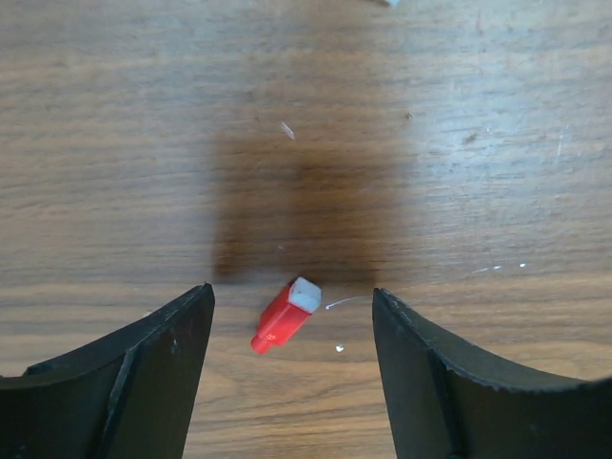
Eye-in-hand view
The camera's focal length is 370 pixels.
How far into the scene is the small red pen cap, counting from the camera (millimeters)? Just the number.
150

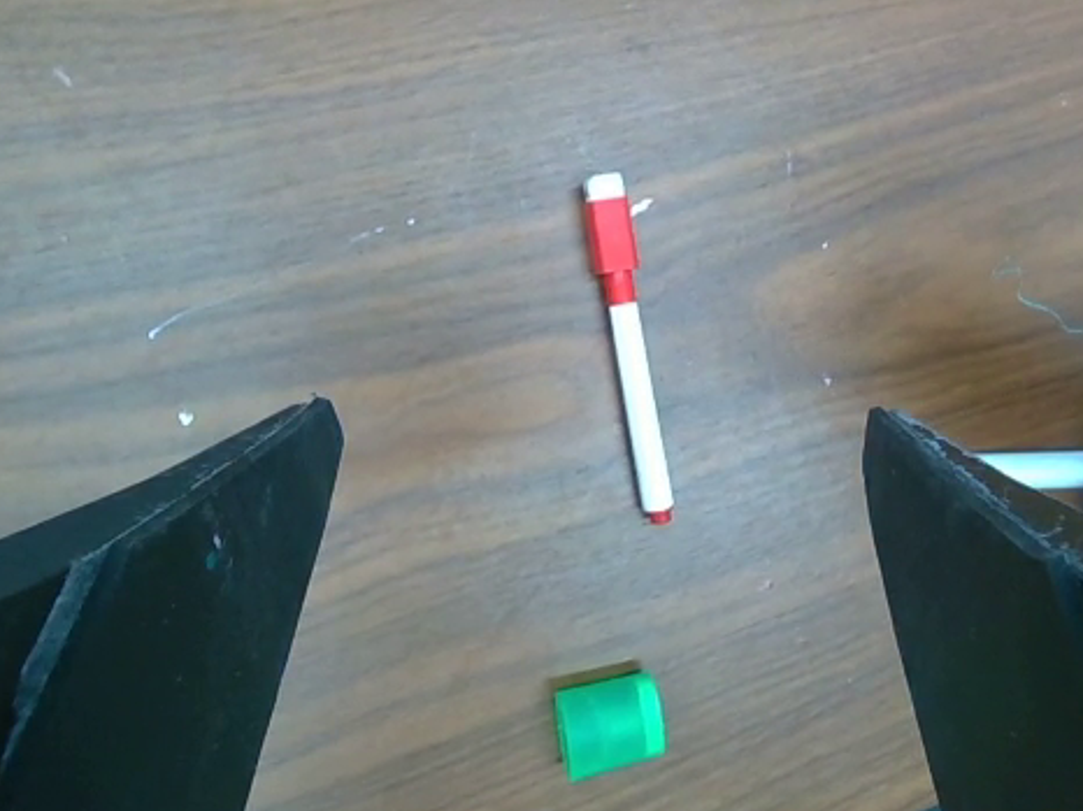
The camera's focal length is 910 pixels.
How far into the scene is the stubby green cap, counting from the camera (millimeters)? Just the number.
272

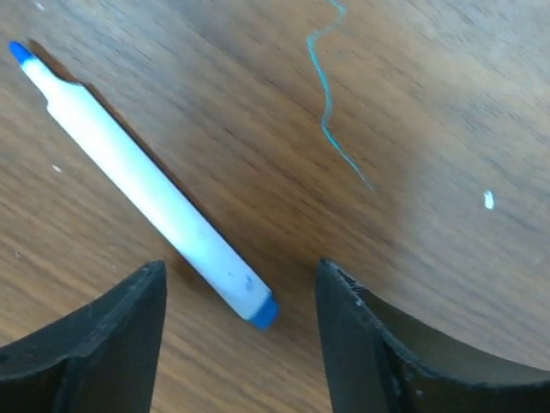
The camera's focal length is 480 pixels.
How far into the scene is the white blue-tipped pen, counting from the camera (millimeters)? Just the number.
143

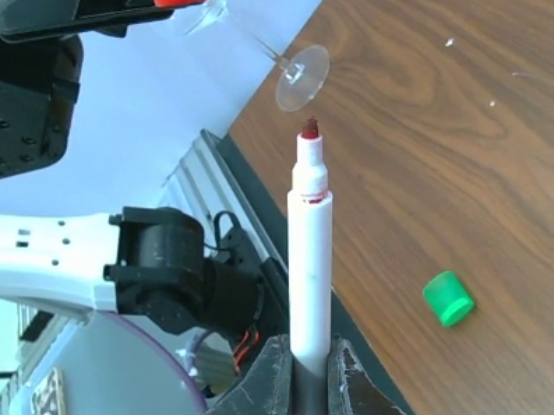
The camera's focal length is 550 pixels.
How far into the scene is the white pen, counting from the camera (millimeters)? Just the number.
114

